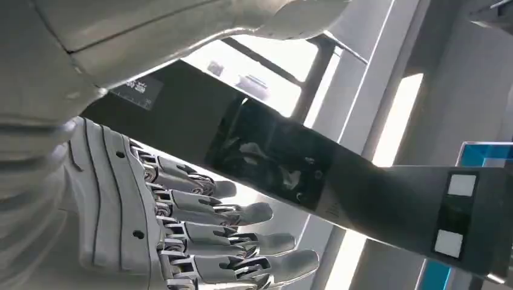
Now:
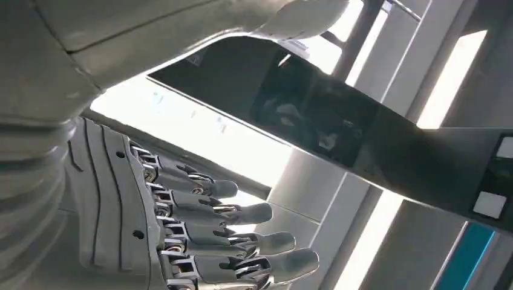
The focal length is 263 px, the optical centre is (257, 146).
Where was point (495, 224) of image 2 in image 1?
[455, 263]
